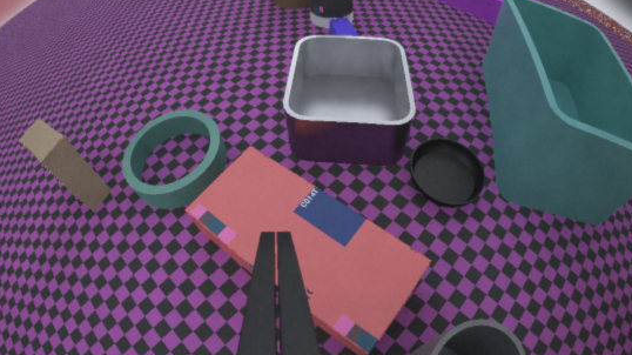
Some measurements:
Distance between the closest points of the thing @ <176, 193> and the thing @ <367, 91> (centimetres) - 5.6 centimeters
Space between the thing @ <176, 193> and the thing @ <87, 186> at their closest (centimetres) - 2.5 centimeters
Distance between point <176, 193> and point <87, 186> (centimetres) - 9.0 centimeters
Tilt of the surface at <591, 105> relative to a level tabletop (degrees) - 90 degrees
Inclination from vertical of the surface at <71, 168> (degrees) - 0 degrees
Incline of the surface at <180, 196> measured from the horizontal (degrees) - 90 degrees
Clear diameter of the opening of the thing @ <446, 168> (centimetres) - 6.2 centimeters
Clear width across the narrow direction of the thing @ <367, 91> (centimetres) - 9.3 centimeters
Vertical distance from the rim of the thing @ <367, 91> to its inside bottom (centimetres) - 4.6 centimeters
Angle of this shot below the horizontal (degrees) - 56 degrees
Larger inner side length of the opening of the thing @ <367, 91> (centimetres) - 10.9 centimeters
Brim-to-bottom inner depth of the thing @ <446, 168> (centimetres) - 1.2 centimeters
